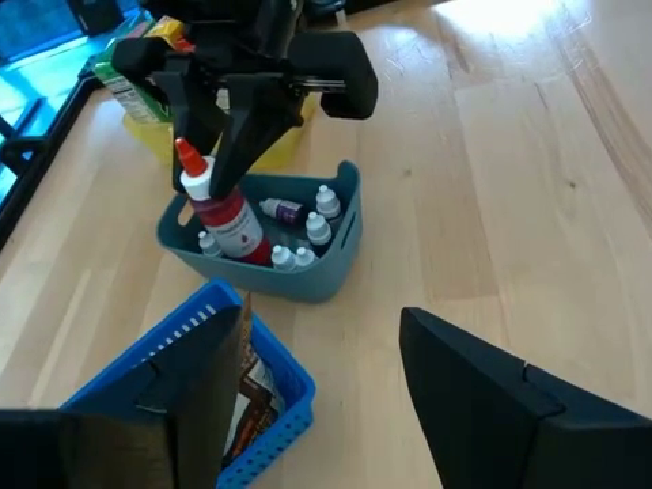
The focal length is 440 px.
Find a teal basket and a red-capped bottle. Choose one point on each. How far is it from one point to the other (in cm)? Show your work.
Teal basket: pixel (310, 285), depth ~ 30.9 cm
Red-capped bottle: pixel (228, 218), depth ~ 30.2 cm
Difference in the image plane ~ 7.3 cm
Depth difference = 30.9 - 30.2 = 0.7 cm
Straight-line distance = sqrt(difference in the image plane**2 + depth difference**2) = sqrt(7.3**2 + 0.7**2) = 7.3 cm
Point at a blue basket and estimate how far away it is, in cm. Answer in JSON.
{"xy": [181, 317], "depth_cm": 30.0}
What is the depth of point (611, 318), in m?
0.259
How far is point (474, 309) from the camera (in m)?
0.291
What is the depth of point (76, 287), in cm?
44.0
